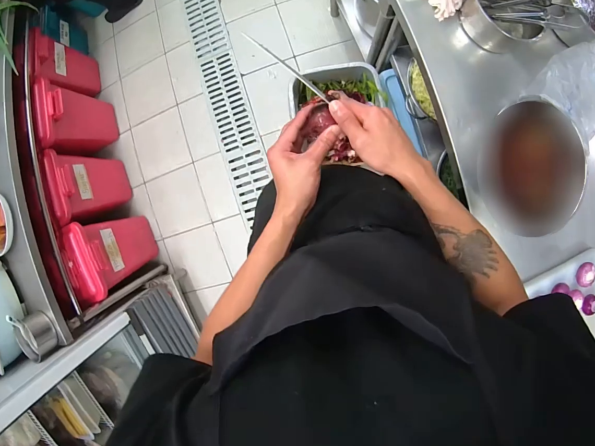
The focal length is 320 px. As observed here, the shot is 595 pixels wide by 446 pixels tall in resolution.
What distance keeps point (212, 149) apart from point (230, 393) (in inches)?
53.93

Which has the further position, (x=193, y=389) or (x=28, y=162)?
(x=28, y=162)

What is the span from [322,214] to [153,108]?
133.7 cm

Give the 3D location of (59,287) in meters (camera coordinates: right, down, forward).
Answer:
(-0.831, 0.230, 0.884)

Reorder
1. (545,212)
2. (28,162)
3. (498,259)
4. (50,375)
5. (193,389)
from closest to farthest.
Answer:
1. (193,389)
2. (498,259)
3. (545,212)
4. (50,375)
5. (28,162)

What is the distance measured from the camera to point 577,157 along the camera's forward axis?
482 millimetres

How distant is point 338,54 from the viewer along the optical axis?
1.275 m

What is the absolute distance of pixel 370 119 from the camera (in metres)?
0.368

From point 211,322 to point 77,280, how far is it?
3.038 feet

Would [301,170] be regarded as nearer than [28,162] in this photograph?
Yes

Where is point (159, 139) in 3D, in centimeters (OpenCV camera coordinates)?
(-69.6, -41.8, 148.4)

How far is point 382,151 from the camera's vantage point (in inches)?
14.29

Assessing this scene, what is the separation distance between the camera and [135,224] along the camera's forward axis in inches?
56.86

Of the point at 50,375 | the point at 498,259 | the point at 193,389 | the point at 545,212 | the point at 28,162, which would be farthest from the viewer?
the point at 28,162

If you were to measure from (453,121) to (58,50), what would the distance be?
1.692m

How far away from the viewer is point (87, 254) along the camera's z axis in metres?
1.003

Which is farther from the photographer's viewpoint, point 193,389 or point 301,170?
point 301,170

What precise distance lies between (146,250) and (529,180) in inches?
58.95

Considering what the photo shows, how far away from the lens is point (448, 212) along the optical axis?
360 mm

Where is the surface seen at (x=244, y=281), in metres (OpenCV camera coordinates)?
(-0.068, 0.075, 0.406)

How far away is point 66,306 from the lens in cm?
87.9

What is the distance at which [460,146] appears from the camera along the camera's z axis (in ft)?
1.726

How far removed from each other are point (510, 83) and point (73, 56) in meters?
1.851
